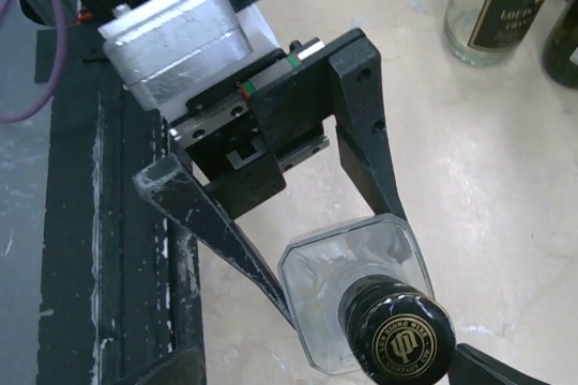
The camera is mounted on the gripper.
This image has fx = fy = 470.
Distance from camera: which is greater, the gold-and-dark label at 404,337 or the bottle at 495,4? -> the bottle
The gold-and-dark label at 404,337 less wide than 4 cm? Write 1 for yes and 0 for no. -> 1
